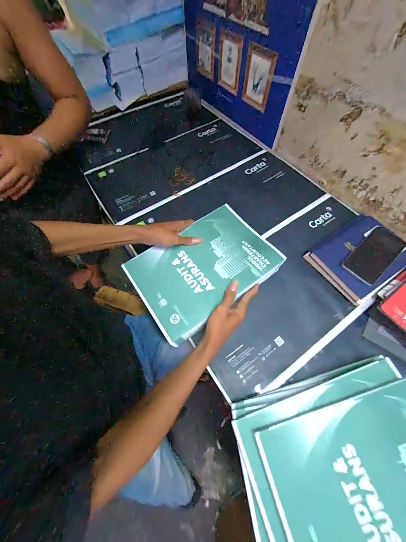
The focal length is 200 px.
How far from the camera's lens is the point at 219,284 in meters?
0.43

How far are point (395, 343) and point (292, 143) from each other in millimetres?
630

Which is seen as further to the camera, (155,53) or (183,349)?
(155,53)

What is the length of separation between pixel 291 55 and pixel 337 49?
0.449 ft

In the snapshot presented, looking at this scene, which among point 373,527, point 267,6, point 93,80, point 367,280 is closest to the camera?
point 373,527

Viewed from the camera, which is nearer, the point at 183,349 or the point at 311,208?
the point at 183,349

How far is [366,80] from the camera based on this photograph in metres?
0.44

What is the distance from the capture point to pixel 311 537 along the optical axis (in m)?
0.26

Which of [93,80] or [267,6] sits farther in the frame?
[93,80]

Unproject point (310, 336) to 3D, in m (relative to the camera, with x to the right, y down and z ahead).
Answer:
(0.237, 0.144, 0.436)

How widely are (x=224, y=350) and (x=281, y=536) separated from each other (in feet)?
0.83

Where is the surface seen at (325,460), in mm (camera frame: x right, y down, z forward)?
(184, 285, 297)

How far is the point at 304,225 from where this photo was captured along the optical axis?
0.58 metres

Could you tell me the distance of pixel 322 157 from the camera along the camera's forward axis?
1.991 ft

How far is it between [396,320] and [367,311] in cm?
6.4

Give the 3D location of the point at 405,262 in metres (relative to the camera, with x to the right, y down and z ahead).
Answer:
(0.477, -0.020, 0.464)

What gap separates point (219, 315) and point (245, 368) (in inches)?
5.21

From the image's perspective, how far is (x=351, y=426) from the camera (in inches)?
12.45

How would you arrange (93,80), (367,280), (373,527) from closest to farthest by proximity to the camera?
1. (373,527)
2. (367,280)
3. (93,80)

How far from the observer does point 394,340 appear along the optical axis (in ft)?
1.37

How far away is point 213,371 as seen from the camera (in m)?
0.41

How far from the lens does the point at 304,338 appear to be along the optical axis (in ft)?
1.43

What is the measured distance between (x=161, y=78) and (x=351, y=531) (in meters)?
1.38
